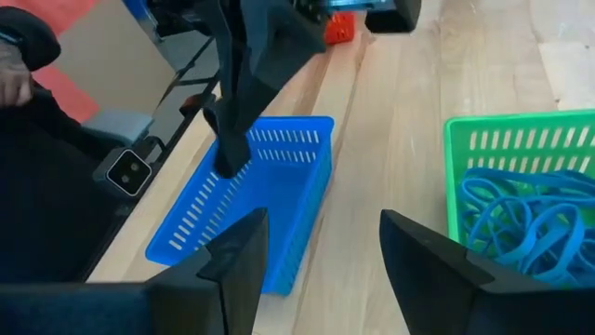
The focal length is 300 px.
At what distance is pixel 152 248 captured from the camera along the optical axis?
22.7 centimetres

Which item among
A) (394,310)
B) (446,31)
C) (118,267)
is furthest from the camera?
(446,31)

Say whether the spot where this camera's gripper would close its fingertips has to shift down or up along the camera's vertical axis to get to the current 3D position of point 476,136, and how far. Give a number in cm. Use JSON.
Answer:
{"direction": "up", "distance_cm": 4.1}

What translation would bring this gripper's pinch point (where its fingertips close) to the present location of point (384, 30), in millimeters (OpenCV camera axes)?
(42, -100, 70)

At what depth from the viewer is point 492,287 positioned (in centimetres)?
5.7

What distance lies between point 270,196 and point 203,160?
72 mm

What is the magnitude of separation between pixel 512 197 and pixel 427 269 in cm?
15.0

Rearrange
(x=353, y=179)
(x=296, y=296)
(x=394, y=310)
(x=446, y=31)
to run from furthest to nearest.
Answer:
(x=446, y=31) → (x=353, y=179) → (x=296, y=296) → (x=394, y=310)

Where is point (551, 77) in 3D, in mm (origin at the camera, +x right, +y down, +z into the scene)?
(241, -85, 283)

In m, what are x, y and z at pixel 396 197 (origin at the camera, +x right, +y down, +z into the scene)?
(0.084, 0.026, 0.254)

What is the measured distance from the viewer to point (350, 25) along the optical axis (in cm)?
42.3

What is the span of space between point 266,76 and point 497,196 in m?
0.17

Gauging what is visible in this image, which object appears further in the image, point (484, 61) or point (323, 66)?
point (323, 66)

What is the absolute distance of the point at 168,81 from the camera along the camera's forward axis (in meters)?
2.46

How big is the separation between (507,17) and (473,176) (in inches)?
10.19

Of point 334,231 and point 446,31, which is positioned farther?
point 446,31

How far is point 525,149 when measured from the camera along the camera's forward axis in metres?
0.21

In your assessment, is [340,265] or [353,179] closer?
[340,265]

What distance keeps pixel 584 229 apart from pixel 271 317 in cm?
20.2

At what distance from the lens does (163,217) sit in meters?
0.33

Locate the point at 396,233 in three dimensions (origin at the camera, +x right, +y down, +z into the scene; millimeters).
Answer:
(30, 20, 91)

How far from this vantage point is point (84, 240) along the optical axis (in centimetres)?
34.4

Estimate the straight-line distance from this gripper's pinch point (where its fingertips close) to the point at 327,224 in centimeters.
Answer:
15.2

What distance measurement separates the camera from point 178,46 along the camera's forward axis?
289.2cm

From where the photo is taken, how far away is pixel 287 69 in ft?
0.65

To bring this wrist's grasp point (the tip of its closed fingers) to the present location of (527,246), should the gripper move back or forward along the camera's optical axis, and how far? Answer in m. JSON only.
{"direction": "forward", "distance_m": 0.057}

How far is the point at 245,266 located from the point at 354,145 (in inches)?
9.77
